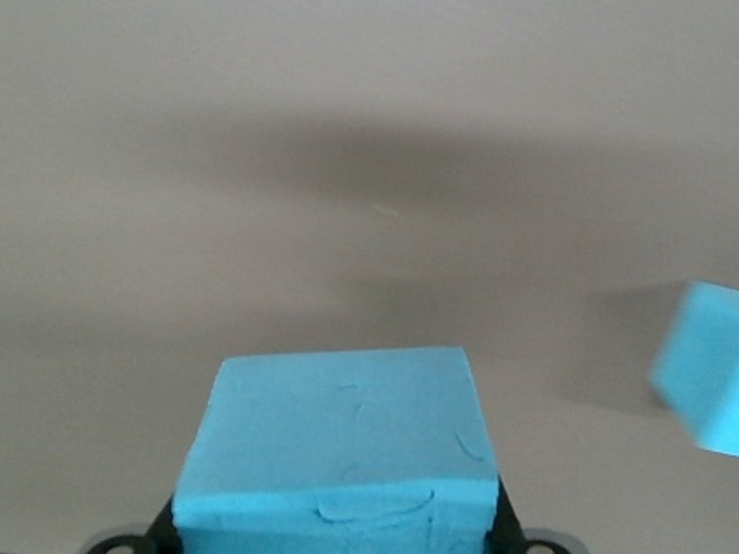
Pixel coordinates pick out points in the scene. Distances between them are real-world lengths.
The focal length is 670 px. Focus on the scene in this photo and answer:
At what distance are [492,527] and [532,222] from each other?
0.216m

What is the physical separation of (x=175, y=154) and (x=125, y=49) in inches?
1.97

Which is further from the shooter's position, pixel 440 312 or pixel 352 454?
pixel 440 312

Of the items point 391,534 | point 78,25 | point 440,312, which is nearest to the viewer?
point 391,534

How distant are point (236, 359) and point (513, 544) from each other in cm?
9.2

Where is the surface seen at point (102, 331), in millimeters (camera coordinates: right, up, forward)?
(-134, -27, 342)

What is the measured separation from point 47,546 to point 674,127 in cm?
40.6

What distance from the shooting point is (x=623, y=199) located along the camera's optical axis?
317 millimetres

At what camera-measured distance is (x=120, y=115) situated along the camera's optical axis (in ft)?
0.982

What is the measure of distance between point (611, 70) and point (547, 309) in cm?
12.0

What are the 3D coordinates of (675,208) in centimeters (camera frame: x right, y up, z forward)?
(14.9, 3.3, 31.9)

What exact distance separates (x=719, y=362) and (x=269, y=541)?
24.9cm

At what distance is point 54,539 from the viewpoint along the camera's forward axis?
394mm

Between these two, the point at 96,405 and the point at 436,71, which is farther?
the point at 96,405

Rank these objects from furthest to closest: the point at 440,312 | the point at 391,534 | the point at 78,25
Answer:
the point at 440,312, the point at 78,25, the point at 391,534

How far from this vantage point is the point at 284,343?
0.346 meters

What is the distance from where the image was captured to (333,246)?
32.5 centimetres

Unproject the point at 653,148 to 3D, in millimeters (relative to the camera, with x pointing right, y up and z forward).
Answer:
(133, 61, 307)

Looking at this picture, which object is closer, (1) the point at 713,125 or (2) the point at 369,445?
(2) the point at 369,445

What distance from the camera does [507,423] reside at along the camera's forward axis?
1.203ft

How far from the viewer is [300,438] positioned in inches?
5.64

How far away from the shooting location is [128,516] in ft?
1.274

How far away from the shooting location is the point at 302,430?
14.7 centimetres
